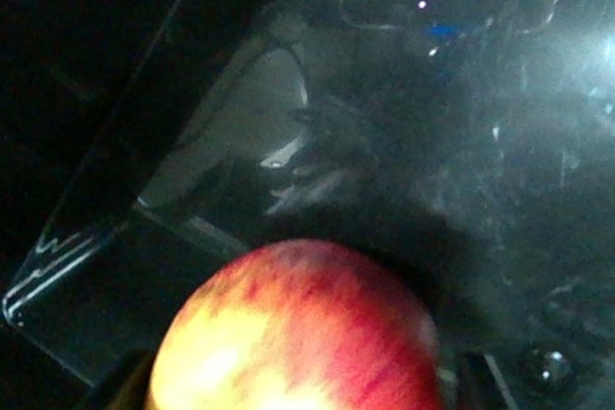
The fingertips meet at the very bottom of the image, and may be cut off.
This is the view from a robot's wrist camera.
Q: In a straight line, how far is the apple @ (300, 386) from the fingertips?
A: It measures 4.2 cm.
